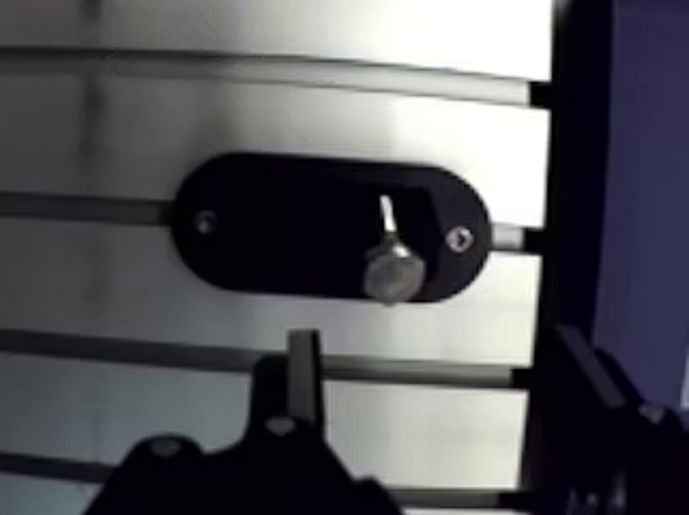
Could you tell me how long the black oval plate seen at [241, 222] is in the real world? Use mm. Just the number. 108
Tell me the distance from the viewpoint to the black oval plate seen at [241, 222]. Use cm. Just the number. 26.1
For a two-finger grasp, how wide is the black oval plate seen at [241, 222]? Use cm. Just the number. 4.5
